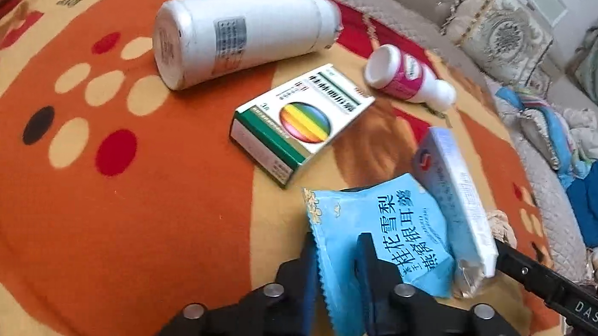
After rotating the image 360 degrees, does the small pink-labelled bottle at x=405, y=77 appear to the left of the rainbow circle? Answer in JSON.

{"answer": "no"}

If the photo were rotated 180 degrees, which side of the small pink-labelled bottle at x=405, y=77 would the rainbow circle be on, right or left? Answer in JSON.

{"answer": "right"}

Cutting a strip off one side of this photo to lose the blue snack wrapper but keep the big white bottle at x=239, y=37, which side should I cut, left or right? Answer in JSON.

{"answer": "right"}

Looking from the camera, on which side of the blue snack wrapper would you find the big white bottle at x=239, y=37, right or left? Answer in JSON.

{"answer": "left"}

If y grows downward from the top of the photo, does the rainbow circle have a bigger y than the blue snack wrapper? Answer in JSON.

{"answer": "no"}

